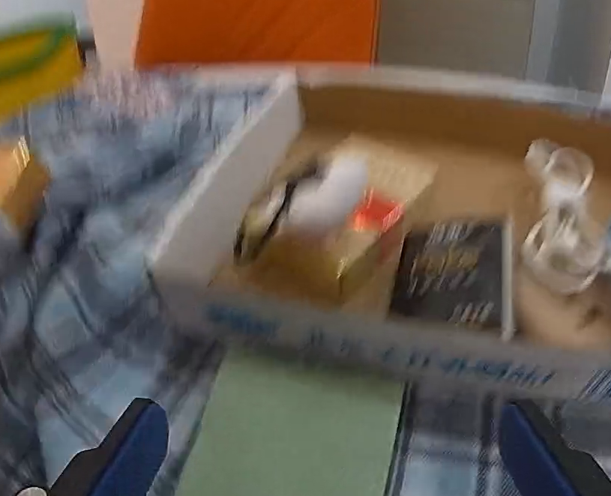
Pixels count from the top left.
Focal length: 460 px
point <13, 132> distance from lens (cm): 30.2
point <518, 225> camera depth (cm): 23.1
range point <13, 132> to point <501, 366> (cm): 36.2
